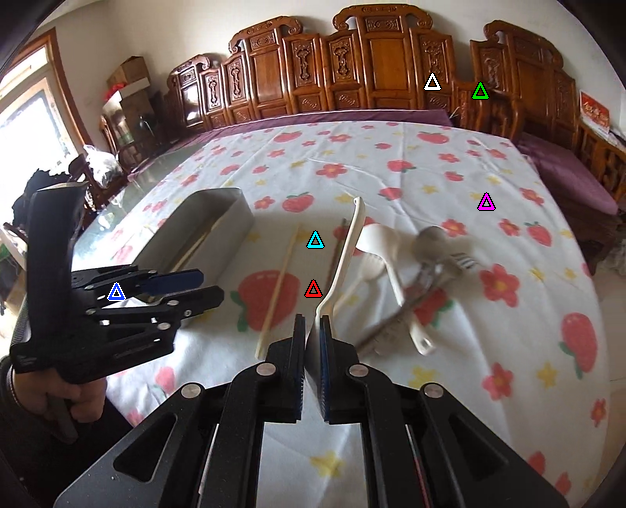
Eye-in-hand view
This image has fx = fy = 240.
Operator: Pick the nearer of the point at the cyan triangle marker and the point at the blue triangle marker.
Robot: The point at the blue triangle marker.
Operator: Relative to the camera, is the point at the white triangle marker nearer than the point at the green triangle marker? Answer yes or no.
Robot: No.
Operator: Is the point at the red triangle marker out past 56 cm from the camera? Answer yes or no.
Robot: No.
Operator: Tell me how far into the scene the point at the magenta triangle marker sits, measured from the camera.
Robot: About 29.1 cm.
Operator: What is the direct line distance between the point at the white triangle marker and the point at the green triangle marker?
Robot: About 55.6 cm.
